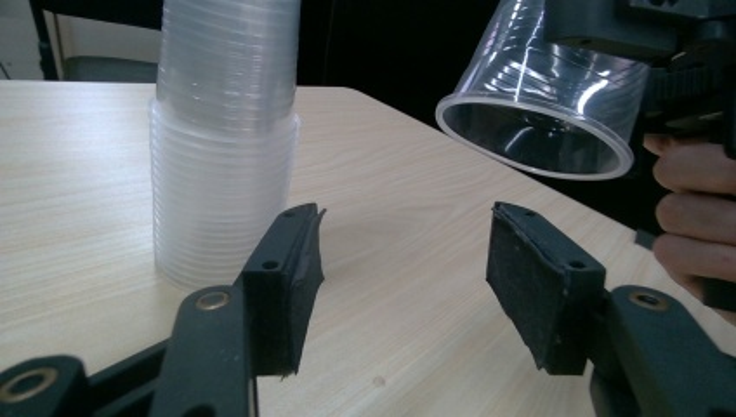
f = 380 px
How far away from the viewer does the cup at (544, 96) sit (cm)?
Roughly 11.7 centimeters.
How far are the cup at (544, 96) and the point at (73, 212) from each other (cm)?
It's about 26.8 centimeters.
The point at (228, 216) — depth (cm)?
18.4 centimeters or so.
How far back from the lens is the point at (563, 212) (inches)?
Approximately 16.8 inches.
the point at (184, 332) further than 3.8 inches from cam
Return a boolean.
False
